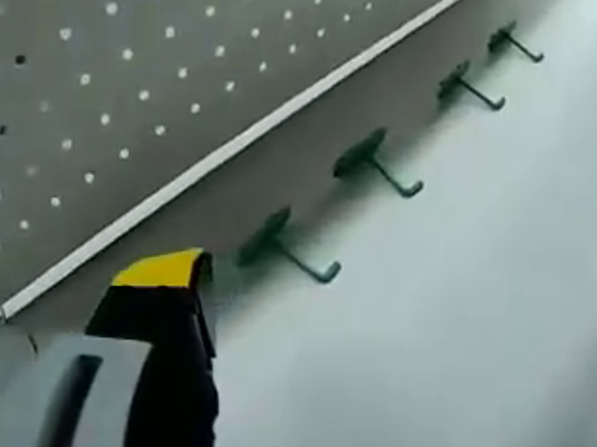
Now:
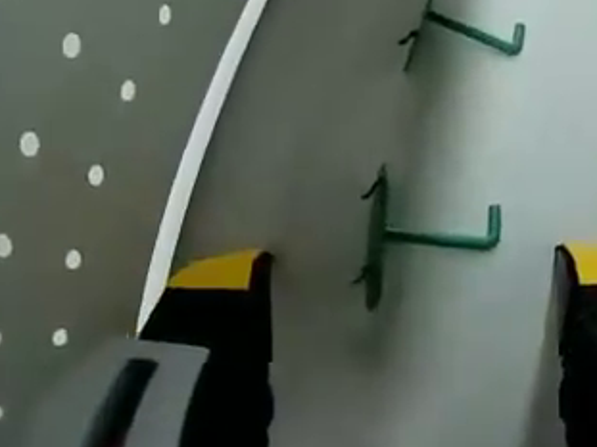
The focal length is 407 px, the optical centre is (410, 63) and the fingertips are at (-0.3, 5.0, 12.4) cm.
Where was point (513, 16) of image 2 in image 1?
[421, 176]
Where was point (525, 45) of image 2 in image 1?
[417, 194]
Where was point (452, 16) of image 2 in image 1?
[380, 160]
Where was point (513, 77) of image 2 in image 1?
[397, 208]
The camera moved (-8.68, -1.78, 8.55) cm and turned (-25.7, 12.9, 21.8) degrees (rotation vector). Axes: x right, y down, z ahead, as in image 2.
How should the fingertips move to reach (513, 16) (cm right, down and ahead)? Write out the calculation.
Match in image 1: (421, 176)
Lens distortion: small
With the camera's turn undone = (421, 176) rotated by (25.7, -12.9, -21.8) degrees = (336, -1)
Shift in x = 336 − 513 = -177 px
Pixels from centre = 336 − 410 = -74 px
Depth = (focal length × move right − pixels from centre × move ahead) ÷ shift = (407 × (-8.68) − (-74) × 8.55) ÷ (-177) = (-3532.76 − (-632.7)) ÷ (-177) = -2900.06 ÷ (-177) = 16.4 cm
Right of the camera ≈ 4.3 cm
Down from the camera ≈ -2.0 cm
Offset = (right, down, depth) − fingertips = (4.3, -2.0, 16.4) − (-0.3, 5.0, 12.4) = (4.6, -7.0, 4.0) cm
Would the fingertips close on that exact spot? no
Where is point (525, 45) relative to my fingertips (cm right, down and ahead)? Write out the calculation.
Match in image 1: (417, 194)
Lens distortion: small
With the camera's turn undone = (417, 194) rotated by (25.7, -12.9, -21.8) degrees = (339, 17)
Shift in x = 339 − 525 = -186 px
Pixels from centre = 339 − 410 = -71 px
Depth = (focal length × move right − pixels from centre × move ahead) ÷ shift = (407 × (-8.68) − (-71) × 8.55) ÷ (-186) = (-3532.76 − (-607.05)) ÷ (-186) = -2925.71 ÷ (-186) = 15.7 cm
Right of the camera = (x − centre x) × depth ÷ focal length = (525 − 410) × 15.7 ÷ 407 = 4.4 cm
Down from the camera = (y − centre y) × depth ÷ focal length = (45 − 63) × 15.7 ÷ 407 = -0.7 cm
Offset = (right, down, depth) − fingertips = (4.4, -0.7, 15.7) − (-0.3, 5.0, 12.4) = (4.7, -5.7, 3.3) cm
Would the fingertips close on that exact spot? no
